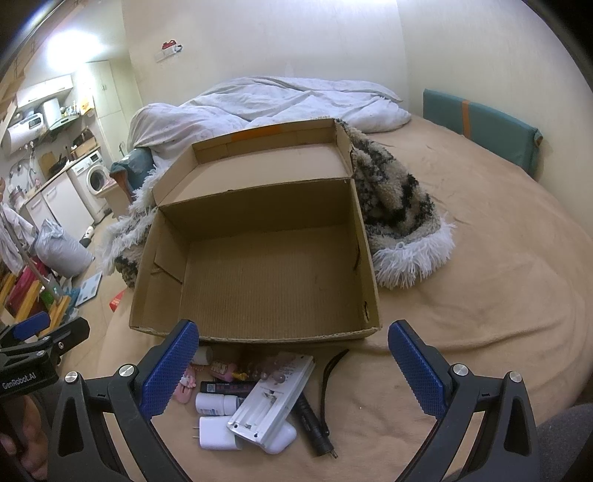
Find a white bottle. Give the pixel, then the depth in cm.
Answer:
(217, 403), 20.3 cm

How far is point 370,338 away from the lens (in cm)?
26.3

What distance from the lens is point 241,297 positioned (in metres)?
0.325

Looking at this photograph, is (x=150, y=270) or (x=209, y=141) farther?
(x=209, y=141)

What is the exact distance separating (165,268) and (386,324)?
32.5 centimetres

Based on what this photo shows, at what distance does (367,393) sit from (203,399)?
7.27 inches

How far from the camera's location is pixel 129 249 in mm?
352

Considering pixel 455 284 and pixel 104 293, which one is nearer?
pixel 455 284

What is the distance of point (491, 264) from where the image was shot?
0.954 feet

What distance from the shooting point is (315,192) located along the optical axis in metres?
0.287

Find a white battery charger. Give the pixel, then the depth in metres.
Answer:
(272, 399), 0.201 metres

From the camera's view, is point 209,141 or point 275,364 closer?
point 275,364

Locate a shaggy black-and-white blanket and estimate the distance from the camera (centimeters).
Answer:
[400, 215], 33.9 centimeters

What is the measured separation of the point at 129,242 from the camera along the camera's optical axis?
0.354 metres

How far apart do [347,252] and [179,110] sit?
2.195ft

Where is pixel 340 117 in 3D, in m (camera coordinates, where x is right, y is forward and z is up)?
(0.210, 0.894, 0.643)

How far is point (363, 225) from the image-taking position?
9.25 inches

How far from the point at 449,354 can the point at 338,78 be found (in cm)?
182.6

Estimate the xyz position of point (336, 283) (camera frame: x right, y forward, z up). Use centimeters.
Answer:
(5.8, 31.4, -3.7)

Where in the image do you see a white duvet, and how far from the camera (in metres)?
[282, 104], 1.009 metres

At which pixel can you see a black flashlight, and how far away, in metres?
[312,422], 0.193 metres

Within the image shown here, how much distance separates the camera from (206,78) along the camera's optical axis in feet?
3.976

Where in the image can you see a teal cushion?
[481, 126]
